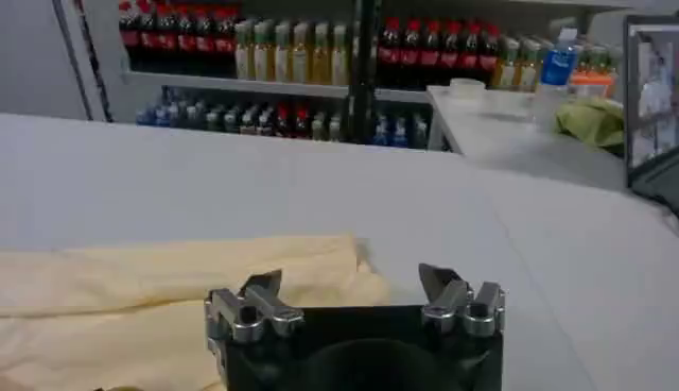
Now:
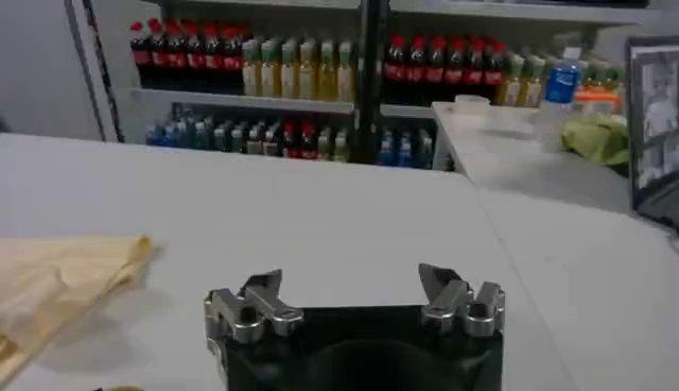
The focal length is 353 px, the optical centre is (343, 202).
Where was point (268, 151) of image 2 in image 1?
[262, 134]
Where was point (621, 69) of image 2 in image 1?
[616, 51]
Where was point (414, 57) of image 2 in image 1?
[409, 40]
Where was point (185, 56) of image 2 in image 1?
[175, 38]
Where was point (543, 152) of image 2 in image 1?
[539, 134]
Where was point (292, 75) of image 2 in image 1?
[285, 59]
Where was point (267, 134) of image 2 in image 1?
[261, 119]
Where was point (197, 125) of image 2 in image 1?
[189, 110]
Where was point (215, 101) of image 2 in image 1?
[207, 85]
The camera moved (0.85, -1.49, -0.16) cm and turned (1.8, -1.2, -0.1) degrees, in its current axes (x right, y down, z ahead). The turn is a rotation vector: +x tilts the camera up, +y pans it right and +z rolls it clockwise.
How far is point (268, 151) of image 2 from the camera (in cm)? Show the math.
Same point in image 1: (262, 134)
Lens distortion: small
With the camera's turn undone = (262, 134) rotated by (-1.8, 1.2, 0.1) degrees = (270, 146)
Parallax in y = 146 - 151 = -5 px, too small to triangulate
Depth ≈ 142.9 cm
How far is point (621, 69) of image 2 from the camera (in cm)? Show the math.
Same point in image 1: (616, 51)
Lens distortion: small
With the camera's turn undone = (616, 51) rotated by (-1.8, 1.2, 0.1) degrees = (625, 62)
Parallax in y = 62 - 69 = -7 px, too small to triangulate
Depth ≈ 122.7 cm
